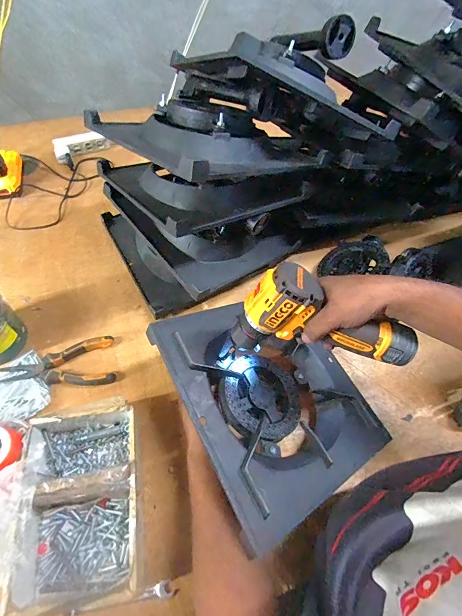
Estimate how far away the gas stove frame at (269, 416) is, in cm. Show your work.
Opposite edges: (160, 320), (271, 551)
Actual size ≈ 38.7 cm
Apparent size = sqrt((271 - 160)^2 + (551 - 320)^2) = 256 px
Focal length ≈ 330 px
Distance from the camera = focal length * actual size / apparent size = 330 * 38.7 / 256 = 49.9 cm
